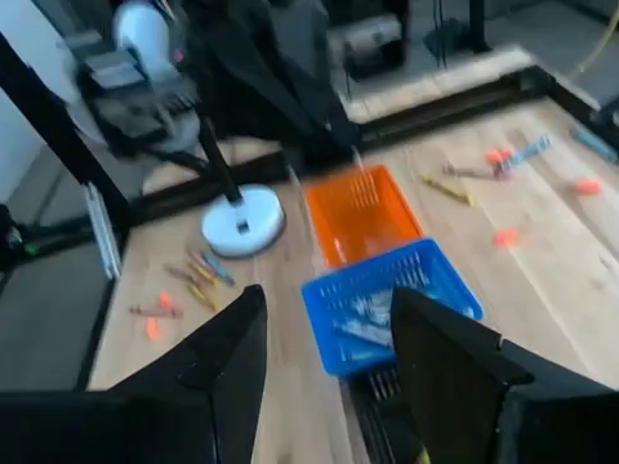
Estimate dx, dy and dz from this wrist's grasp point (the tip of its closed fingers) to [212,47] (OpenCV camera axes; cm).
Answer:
(-5.3, -10.5, 8.5)

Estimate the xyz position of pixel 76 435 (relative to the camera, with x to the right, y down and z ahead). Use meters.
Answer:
(-0.020, 0.017, 0.034)

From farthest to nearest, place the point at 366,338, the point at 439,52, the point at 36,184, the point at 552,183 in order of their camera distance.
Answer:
1. the point at 36,184
2. the point at 439,52
3. the point at 552,183
4. the point at 366,338

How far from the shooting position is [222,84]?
20.3cm

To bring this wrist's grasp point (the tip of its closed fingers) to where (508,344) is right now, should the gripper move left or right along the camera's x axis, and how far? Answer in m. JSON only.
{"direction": "right", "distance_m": 0.028}

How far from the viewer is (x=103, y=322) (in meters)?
0.588

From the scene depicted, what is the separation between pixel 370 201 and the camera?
601mm

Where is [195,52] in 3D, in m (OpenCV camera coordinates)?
(-0.054, -0.085, 0.196)

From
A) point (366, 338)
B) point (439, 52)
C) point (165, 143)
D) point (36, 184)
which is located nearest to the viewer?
point (165, 143)

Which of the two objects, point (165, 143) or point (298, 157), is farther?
point (298, 157)

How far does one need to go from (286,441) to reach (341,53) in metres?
0.351

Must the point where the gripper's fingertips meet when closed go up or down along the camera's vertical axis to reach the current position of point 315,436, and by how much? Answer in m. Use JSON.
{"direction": "down", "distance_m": 0.178}

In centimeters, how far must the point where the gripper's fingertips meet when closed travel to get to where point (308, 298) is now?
34.3

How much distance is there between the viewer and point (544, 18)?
2.559 meters

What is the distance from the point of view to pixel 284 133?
0.187m

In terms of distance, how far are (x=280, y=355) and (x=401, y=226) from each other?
218mm

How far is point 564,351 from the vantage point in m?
0.396

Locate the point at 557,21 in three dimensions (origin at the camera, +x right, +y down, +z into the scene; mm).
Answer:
(1470, -1251, 2506)

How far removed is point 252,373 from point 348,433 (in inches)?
14.06

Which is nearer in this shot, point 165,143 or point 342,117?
point 165,143

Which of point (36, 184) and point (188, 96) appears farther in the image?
point (36, 184)

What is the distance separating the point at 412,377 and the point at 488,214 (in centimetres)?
49.0

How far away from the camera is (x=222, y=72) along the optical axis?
0.197m

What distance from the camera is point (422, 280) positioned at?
481 millimetres

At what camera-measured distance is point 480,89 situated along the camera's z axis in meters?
0.703

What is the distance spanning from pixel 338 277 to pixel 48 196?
2981 millimetres

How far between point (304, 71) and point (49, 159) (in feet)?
12.128
